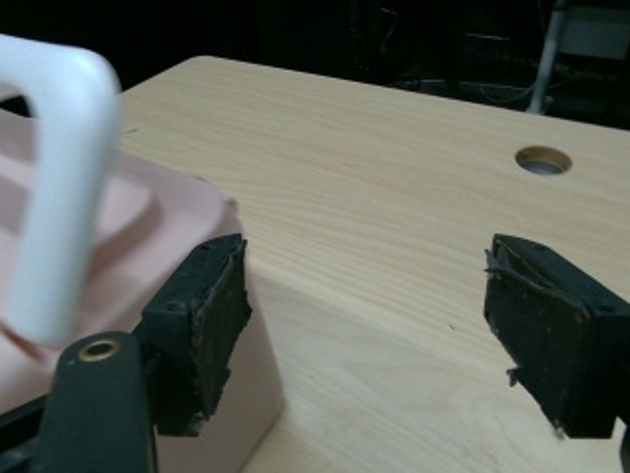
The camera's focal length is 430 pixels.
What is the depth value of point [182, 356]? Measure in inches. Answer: approx. 2.7 in
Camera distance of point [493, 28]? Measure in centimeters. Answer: approx. 190.2 cm
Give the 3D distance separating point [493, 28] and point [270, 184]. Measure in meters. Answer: approx. 1.920 m
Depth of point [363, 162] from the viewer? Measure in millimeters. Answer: approx. 425 mm
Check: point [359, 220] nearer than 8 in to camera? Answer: no
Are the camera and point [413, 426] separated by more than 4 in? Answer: yes
